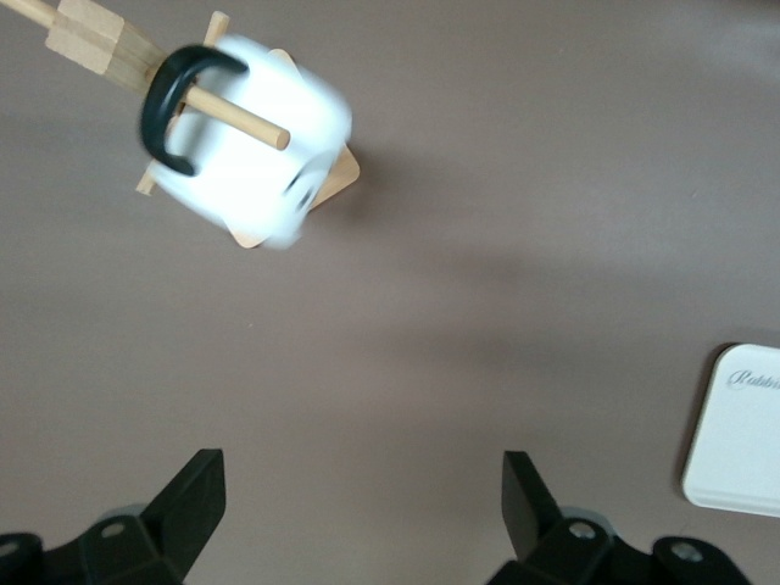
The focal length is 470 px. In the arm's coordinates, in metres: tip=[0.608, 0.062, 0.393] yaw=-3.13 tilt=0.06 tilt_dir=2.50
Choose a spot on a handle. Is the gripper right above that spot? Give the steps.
Handle: pixel (177, 72)
Going straight down, the gripper lands at: (368, 308)
Gap right in the image ≈ -0.081 m
Gap up in the image ≈ 0.159 m
Image right, in the arm's axes = (cos(yaw), sin(yaw)) = (cos(-3.13), sin(-3.13)) = (-1.000, -0.012)
Image up, in the arm's axes = (-sin(yaw), cos(yaw)) = (0.012, -1.000)
Move = gap right × image right + gap up × image up = -0.081 × (-1.000, -0.012) + 0.159 × (0.012, -1.000) = (0.083, -0.158) m
Goal = tip + move = (0.608, 0.062) + (0.083, -0.158) = (0.691, -0.096) m
Length of the move = √(0.083² + (-0.158)²) = 0.178 m
Lined up (within 0.02 m)? 0.178 ≥ 0.02, so no
